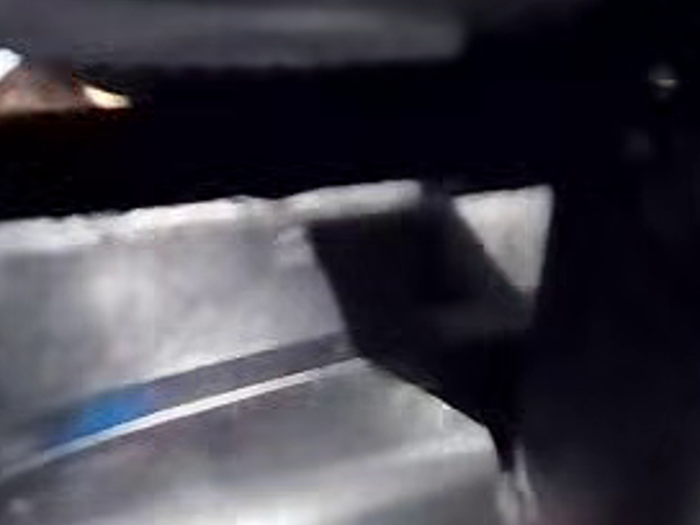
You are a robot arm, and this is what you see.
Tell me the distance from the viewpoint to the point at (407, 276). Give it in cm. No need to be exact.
8cm.

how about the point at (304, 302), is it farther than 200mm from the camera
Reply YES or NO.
NO.

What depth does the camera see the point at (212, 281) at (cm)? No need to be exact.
7cm.

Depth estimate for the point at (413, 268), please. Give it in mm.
77mm or so.

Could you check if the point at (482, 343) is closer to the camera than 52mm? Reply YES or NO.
NO.

